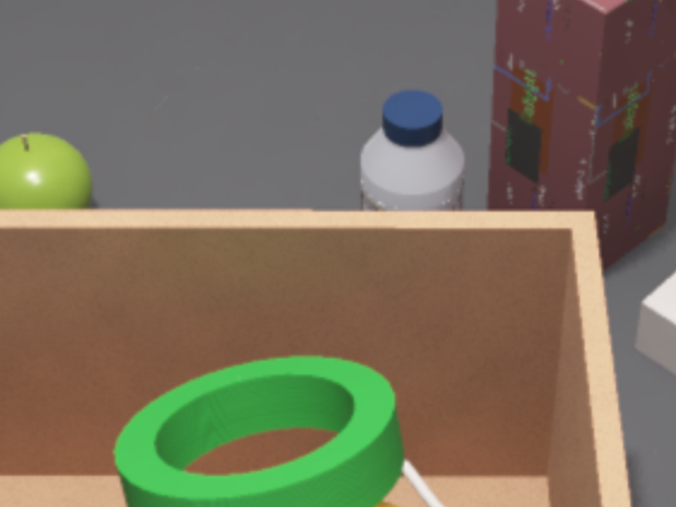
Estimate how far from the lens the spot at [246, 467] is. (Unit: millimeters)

It's 764mm away.

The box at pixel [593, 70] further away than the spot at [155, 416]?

yes

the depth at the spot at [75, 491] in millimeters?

It's 766mm away.

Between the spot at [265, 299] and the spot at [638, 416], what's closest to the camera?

The spot at [265, 299] is nearer.

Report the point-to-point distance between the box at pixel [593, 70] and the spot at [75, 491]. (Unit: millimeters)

Just about 316mm.

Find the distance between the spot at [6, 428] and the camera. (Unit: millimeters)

Somewhere near 748mm.

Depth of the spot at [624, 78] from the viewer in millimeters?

Depth: 760mm.

